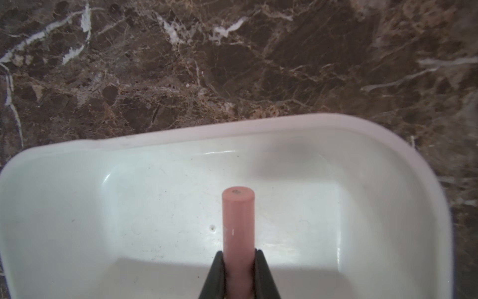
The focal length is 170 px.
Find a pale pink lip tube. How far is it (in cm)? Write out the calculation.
Location: (238, 196)
Opposite edges: (223, 242), (254, 242)
Size in pixels = 254 - 223 = 31 px
Actual size: about 1.5 cm
Distance = focal length * actual size / size in pixels = 170 * 1.5 / 31 = 8.2 cm
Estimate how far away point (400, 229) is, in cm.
8.1
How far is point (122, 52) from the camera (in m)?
0.150
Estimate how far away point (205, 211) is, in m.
0.150
